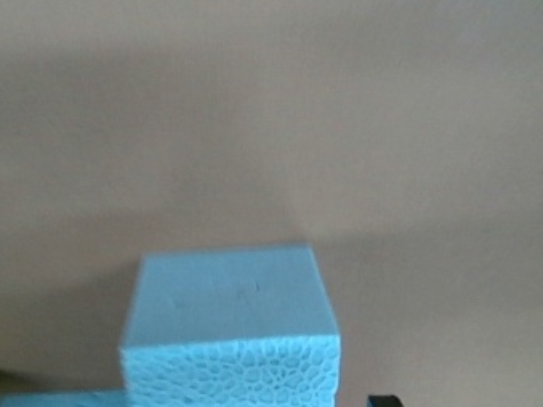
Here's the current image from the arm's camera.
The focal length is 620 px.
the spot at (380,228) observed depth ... 227 millimetres.
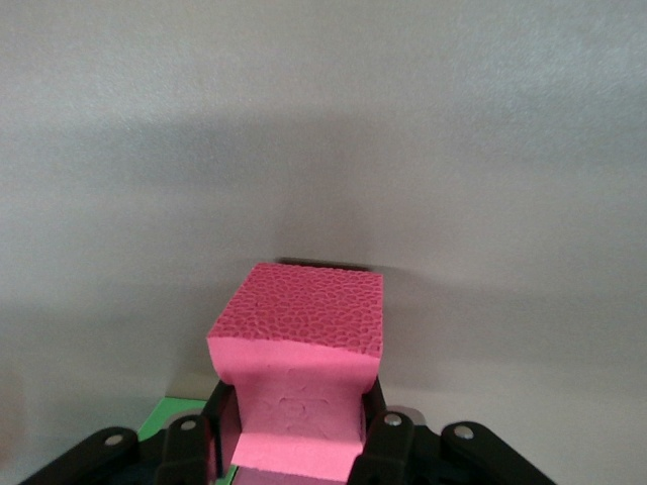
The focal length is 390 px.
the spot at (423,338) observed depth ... 197 millimetres.
